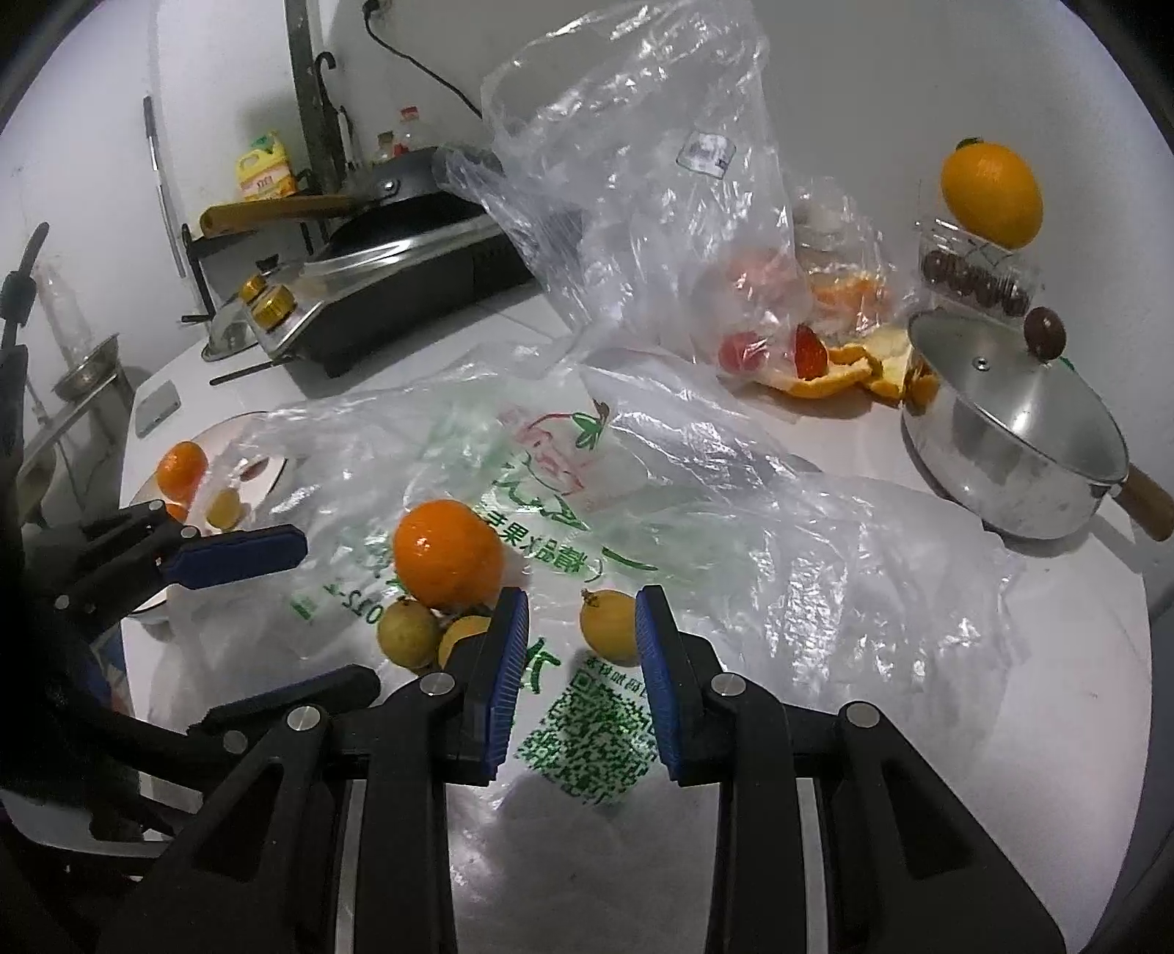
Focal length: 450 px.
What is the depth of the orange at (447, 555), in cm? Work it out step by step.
Actual size ≈ 4.2 cm
Endpoints: (439, 500), (456, 610)
Size in pixels = √((456 − 439)² + (610 − 500)²) = 111 px
Depth = focal length × actual size ÷ size in pixels = 450 × 4.2 ÷ 111 = 17.0 cm
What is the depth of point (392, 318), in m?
0.37
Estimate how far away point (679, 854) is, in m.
0.10
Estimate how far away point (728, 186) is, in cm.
22.0
